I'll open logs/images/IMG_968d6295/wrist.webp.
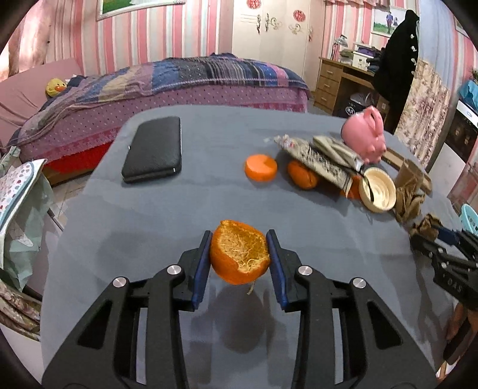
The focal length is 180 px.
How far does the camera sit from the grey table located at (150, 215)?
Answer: approximately 171 millimetres
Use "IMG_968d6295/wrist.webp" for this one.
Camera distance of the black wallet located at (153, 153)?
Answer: approximately 228 millimetres
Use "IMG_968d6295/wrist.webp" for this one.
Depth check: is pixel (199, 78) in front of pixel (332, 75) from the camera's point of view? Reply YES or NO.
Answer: YES
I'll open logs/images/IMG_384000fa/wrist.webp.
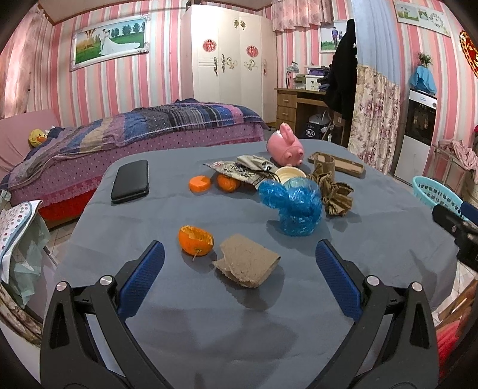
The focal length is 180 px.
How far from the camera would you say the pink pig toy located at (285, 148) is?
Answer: approximately 383 millimetres
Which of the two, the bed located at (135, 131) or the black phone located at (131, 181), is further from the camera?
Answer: the bed
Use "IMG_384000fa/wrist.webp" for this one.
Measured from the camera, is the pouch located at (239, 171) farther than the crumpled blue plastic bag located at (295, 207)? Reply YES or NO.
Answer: YES
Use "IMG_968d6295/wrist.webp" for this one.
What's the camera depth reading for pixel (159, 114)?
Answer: approximately 337 millimetres
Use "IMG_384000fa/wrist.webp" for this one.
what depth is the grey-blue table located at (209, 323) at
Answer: approximately 134 millimetres
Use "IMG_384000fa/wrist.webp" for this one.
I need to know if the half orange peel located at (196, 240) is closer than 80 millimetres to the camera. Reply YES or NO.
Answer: NO
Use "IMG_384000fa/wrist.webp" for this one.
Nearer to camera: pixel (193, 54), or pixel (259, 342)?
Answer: pixel (259, 342)
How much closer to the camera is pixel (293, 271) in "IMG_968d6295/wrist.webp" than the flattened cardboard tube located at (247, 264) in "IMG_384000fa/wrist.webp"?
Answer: 89 millimetres
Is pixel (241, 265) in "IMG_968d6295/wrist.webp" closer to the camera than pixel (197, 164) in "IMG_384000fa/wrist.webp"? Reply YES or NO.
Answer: YES
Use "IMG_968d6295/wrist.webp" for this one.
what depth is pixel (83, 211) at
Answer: approximately 165 millimetres
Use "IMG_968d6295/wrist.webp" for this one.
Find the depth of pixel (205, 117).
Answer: approximately 334 millimetres
